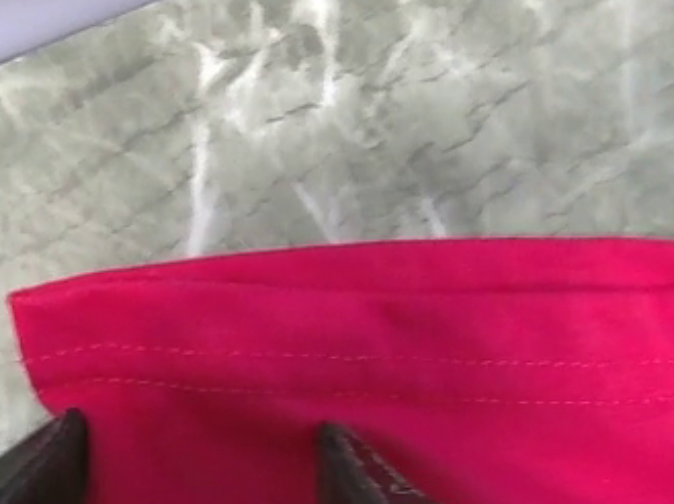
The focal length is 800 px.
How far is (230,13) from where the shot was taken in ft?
0.54

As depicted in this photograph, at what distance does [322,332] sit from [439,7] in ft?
0.23

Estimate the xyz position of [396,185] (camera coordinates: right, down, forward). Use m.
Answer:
(0.011, -0.013, 0.164)

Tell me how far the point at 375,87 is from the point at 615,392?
0.247 ft

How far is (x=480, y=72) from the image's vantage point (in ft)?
0.56

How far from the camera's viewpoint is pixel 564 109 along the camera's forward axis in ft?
0.56

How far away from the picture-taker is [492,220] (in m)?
0.17

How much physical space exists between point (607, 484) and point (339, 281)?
2.52 inches

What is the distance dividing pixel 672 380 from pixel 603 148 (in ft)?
0.16

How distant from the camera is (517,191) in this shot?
0.17 m

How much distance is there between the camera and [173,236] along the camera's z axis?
155 mm

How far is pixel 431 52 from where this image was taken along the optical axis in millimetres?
169

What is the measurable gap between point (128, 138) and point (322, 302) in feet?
0.16

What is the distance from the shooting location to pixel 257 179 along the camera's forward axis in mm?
160

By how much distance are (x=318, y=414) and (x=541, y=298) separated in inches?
1.91

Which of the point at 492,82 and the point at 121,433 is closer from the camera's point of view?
the point at 121,433

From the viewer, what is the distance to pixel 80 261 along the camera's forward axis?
5.97 inches

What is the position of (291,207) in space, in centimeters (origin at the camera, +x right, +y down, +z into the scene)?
(-0.9, -0.8, 16.0)

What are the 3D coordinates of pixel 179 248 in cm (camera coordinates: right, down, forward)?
(-3.1, -0.1, 15.5)

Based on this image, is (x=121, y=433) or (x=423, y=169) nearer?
(x=121, y=433)
